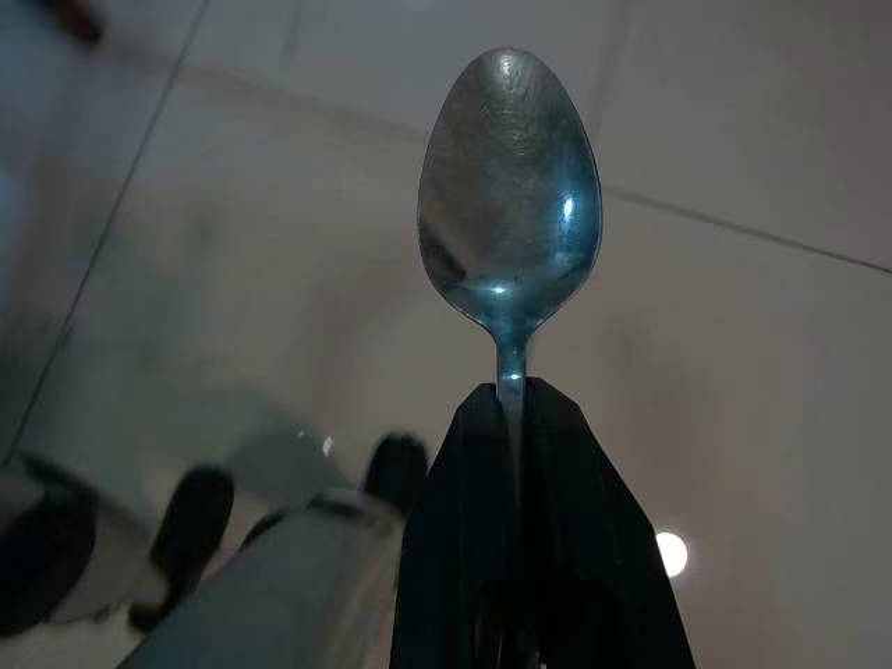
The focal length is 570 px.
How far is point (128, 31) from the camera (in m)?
0.875
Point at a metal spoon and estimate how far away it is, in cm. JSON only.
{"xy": [512, 209], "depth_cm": 11.9}
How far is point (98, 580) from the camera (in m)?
0.373
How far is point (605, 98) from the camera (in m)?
0.806
